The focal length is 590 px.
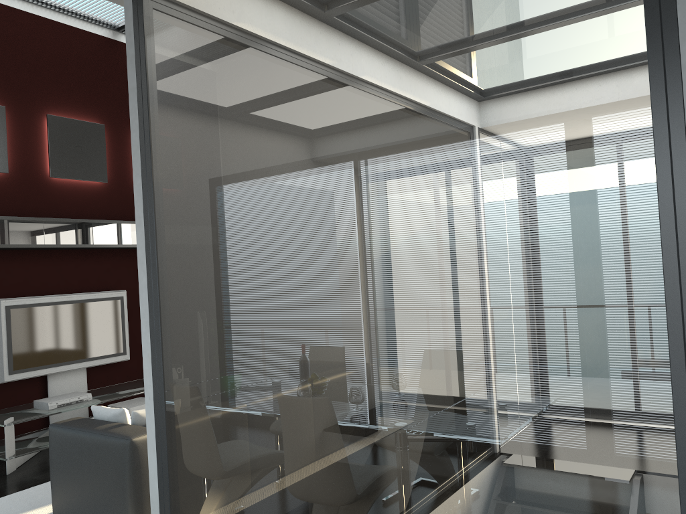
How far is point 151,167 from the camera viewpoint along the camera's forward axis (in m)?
2.17

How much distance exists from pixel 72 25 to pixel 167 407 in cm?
603

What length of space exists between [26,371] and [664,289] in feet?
19.9

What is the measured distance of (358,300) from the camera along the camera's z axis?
1666mm

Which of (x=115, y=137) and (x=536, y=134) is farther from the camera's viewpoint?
(x=115, y=137)

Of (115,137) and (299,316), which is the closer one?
(299,316)

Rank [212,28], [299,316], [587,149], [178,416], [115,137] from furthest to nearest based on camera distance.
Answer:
[115,137] > [178,416] > [212,28] > [299,316] > [587,149]

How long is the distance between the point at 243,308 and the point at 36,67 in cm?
572

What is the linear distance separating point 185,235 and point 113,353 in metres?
5.11

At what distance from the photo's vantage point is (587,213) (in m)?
1.31

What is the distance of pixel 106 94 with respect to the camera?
698 cm

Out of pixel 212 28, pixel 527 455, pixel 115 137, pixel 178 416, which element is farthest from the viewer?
pixel 115 137

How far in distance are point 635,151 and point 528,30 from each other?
38 centimetres

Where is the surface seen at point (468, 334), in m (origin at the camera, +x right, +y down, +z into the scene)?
(0.31, 0.19, 1.48)

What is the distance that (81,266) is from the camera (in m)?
6.59

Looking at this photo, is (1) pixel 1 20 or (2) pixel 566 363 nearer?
(2) pixel 566 363

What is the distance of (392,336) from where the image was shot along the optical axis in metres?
1.61

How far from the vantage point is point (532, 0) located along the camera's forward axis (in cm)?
138

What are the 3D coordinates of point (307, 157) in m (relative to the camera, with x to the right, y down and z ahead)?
(-0.11, -0.29, 1.76)

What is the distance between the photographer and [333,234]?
171 centimetres

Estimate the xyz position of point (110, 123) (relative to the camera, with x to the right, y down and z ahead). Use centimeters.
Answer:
(-274, -158, 700)

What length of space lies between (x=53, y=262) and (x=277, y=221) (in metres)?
5.35

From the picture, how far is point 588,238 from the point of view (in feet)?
4.31
